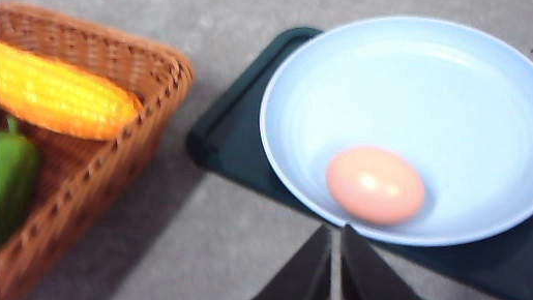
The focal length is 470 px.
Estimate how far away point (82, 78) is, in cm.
30.7
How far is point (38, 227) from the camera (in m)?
0.222
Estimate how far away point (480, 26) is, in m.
0.417
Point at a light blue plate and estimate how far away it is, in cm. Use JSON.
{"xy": [439, 93], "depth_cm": 34.5}
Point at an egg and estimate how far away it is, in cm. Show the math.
Position in the image: (372, 181)
Opposite edges: (329, 162), (420, 208)
Size in the image = sqrt((420 - 329)^2 + (208 - 162)^2) = 102 px
True size ≈ 5.7 cm
Depth = focal length * true size / size in the image = 470 * 5.7 / 102 = 26.3 cm
